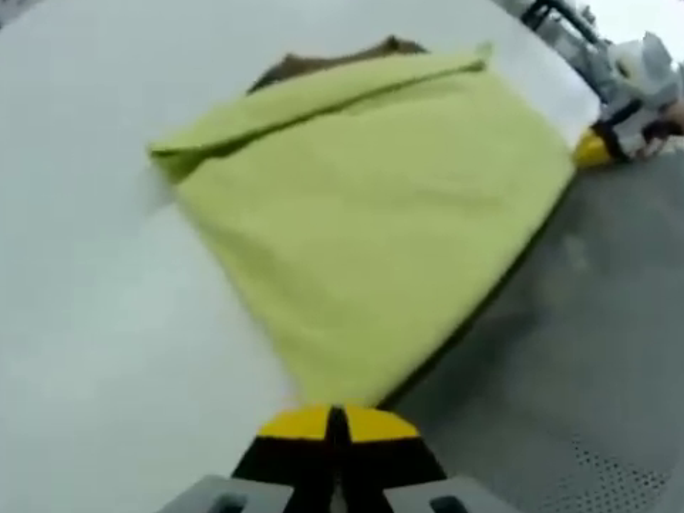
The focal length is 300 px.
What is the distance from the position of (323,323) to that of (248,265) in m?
0.045

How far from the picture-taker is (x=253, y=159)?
160mm

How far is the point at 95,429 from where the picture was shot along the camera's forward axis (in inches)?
3.67

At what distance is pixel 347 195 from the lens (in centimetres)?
16.5

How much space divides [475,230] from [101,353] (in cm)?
22.7

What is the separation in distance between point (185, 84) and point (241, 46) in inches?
2.61

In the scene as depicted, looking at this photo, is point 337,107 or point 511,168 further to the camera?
point 511,168

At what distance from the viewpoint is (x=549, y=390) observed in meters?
0.163

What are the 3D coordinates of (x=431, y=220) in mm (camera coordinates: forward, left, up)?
(175, -53, 22)

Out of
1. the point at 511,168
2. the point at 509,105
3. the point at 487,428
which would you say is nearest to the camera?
the point at 487,428

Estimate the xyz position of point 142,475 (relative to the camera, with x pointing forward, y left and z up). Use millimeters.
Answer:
(93, 96, -104)

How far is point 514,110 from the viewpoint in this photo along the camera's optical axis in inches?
10.23

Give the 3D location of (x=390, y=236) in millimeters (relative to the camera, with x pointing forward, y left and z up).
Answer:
(163, -26, 11)

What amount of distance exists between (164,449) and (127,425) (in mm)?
22

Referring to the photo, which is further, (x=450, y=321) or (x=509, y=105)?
(x=509, y=105)

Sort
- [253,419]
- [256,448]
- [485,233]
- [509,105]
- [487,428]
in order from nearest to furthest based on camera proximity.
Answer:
[256,448]
[253,419]
[487,428]
[485,233]
[509,105]

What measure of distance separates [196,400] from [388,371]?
3.61 inches

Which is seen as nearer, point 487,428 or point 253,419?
point 253,419

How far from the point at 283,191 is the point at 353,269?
0.056 m

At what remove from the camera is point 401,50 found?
240 millimetres

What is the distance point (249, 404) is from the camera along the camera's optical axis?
0.396 feet

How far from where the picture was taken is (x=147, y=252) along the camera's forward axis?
132mm

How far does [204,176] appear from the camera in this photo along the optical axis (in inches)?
5.87
